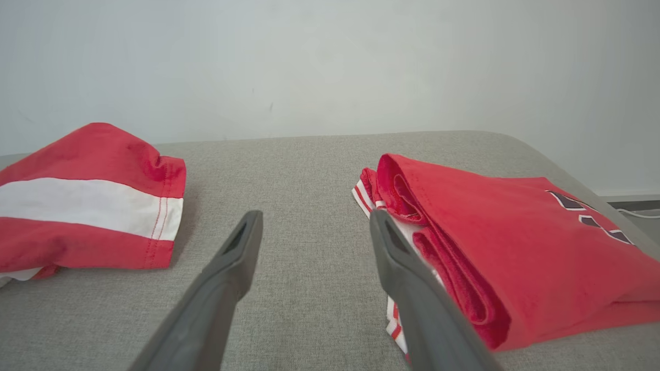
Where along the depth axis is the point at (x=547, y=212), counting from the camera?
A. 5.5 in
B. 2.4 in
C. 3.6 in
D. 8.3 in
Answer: D
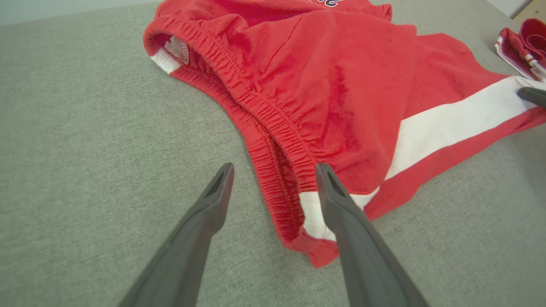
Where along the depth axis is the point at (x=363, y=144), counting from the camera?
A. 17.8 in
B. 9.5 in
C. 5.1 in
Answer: C
